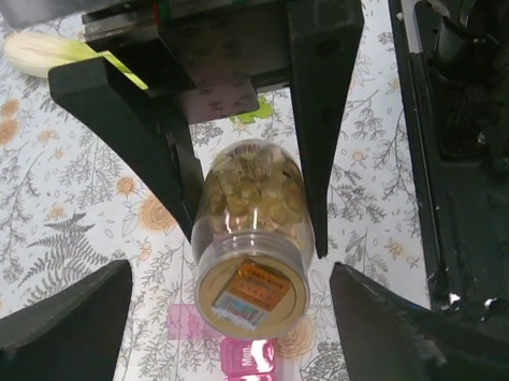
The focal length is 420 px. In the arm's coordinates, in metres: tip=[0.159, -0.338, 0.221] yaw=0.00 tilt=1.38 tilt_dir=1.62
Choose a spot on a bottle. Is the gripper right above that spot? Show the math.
Bottle: at (251, 236)
Going straight down, the gripper lands at: (231, 272)
Error right in the image ≈ 0.008 m
Error up in the image ≈ 0.011 m
Image right, in the arm's axes = (cos(yaw), sin(yaw)) = (cos(0.00), sin(0.00)) = (1.000, 0.000)
Image up, in the arm's axes = (-sin(yaw), cos(yaw)) = (0.000, 1.000)
Move = error right × image right + error up × image up = 0.008 × (1.000, 0.000) + 0.011 × (0.000, 1.000) = (0.008, 0.011) m
New position = tip + move = (0.159, -0.338) + (0.008, 0.011) = (0.167, -0.327) m
Distance to move = √(0.008² + 0.011²) = 0.014 m
Lined up (within 0.02 m)? 0.014 < 0.02, so yes
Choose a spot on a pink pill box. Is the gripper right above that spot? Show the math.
Pink pill box: at (242, 357)
Going straight down, the gripper lands at: (231, 272)
Error right in the image ≈ -0.037 m, ignoring height (the point only appears right of the landing spot because of the viewpoint)
Error up in the image ≈ 0.005 m, ignoring height (the point only appears below the landing spot because of the viewpoint)
Image right, in the arm's axes = (cos(yaw), sin(yaw)) = (cos(0.00), sin(0.00)) = (1.000, 0.000)
Image up, in the arm's axes = (-sin(yaw), cos(yaw)) = (0.000, 1.000)
Move = error right × image right + error up × image up = -0.037 × (1.000, 0.000) + 0.005 × (0.000, 1.000) = (-0.037, 0.005) m
New position = tip + move = (0.159, -0.338) + (-0.037, 0.005) = (0.122, -0.333) m
Distance to move = √((-0.037)² + 0.005²) = 0.037 m
Lined up (within 0.02 m)? 0.037 ≥ 0.02, so no
